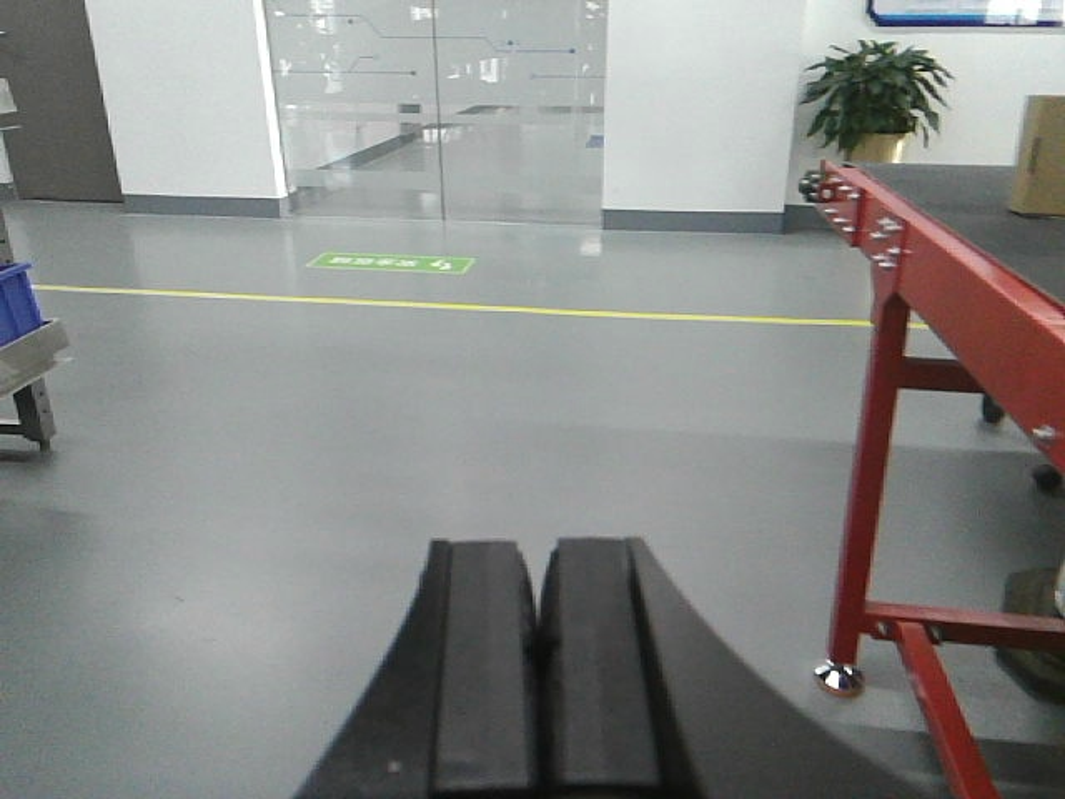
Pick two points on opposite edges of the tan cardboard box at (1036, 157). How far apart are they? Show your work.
Actual size: about 16.3 cm
Edge pixels: (1036, 95), (1036, 213)
Size in pixels = 213 - 95 = 118 px
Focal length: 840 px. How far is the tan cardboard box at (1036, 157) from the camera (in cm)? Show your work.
Depth = focal length * actual size / size in pixels = 840 * 16.3 / 118 = 116.0 cm
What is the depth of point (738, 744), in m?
0.076
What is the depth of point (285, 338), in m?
2.876
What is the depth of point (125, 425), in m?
2.270
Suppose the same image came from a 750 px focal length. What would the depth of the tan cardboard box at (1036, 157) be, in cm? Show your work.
Depth = focal length * actual size / size in pixels = 750 * 16.3 / 118 = 103.6 cm
